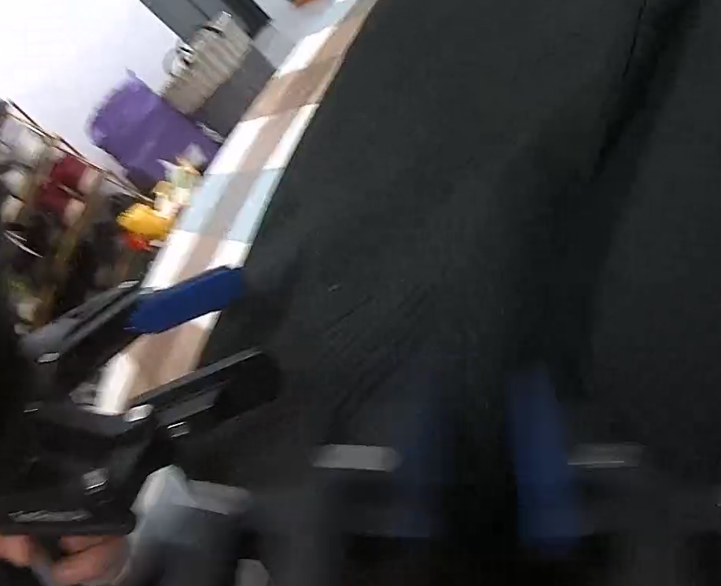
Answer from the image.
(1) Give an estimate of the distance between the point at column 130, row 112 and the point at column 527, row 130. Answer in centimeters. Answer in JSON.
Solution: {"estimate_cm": 162.6}
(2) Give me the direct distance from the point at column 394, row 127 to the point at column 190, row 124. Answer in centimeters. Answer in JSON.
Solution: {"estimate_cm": 159.4}
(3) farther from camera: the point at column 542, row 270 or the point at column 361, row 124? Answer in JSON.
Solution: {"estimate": "point at column 361, row 124"}
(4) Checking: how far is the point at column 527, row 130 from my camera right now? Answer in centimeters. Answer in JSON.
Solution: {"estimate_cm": 14.8}
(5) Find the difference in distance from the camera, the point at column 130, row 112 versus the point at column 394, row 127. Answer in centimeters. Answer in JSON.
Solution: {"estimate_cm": 122.0}
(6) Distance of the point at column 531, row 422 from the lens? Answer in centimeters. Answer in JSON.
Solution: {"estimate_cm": 8.9}
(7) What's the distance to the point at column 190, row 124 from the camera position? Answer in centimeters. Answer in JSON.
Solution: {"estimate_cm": 157.6}
